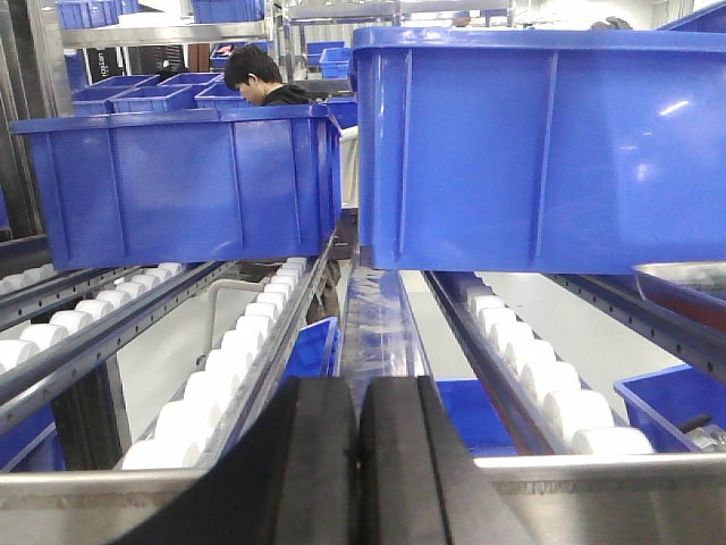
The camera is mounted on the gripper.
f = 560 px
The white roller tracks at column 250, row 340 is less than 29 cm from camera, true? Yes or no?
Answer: no
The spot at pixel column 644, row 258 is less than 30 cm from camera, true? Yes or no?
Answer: no
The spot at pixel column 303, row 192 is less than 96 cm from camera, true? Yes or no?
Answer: yes
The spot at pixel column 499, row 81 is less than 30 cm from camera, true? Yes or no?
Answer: no
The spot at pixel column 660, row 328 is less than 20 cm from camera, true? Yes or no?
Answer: no
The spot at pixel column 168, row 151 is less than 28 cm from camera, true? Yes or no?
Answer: no
